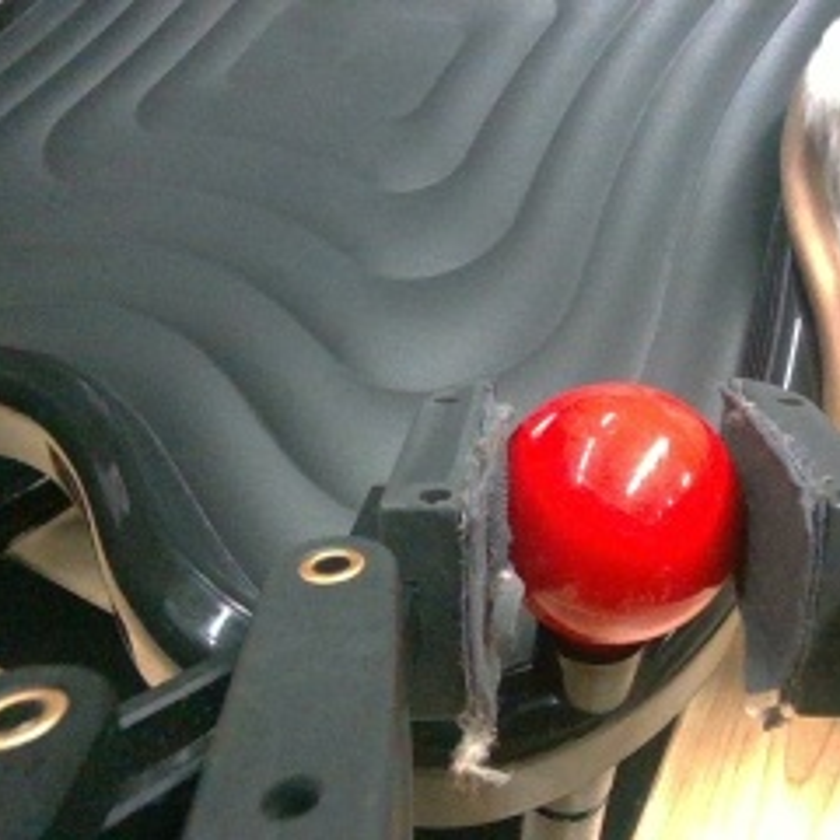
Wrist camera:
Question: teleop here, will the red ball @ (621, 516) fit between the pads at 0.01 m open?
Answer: no

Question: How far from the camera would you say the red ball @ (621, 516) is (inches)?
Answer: 3.5 in

